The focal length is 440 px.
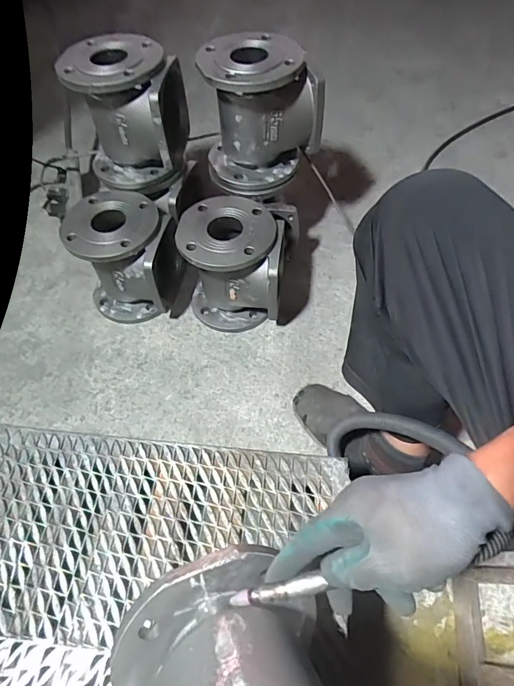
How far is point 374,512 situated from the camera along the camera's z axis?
0.30 meters

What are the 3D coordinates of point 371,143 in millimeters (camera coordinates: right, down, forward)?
(286, -496, 1090)

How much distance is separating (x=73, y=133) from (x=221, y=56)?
0.67m

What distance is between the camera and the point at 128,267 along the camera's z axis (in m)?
0.79

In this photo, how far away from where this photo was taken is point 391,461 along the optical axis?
1.985ft

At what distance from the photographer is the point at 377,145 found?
42.74 inches

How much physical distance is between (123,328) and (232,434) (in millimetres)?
323

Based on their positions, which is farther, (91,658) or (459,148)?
(459,148)

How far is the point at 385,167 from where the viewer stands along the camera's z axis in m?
1.07

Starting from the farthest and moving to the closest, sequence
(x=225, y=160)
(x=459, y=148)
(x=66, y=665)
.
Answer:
(x=459, y=148)
(x=225, y=160)
(x=66, y=665)

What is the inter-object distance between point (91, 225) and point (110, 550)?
0.55 m

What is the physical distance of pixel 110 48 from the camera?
2.344 feet

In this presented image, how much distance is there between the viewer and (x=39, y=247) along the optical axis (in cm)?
103.3

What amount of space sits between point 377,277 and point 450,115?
927 millimetres

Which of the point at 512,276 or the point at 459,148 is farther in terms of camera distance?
the point at 459,148

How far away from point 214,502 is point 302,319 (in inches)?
18.22

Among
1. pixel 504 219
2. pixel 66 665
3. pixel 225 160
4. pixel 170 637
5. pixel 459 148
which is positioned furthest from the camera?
pixel 459 148

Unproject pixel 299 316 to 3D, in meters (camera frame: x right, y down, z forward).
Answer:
(0.087, -0.055, 0.900)

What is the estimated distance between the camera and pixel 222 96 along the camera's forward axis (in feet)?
2.30

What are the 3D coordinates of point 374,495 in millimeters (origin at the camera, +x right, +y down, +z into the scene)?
(83, 108, 310)

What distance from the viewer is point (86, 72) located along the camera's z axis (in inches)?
26.89

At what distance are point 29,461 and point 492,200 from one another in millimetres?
602

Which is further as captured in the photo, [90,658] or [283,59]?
[283,59]
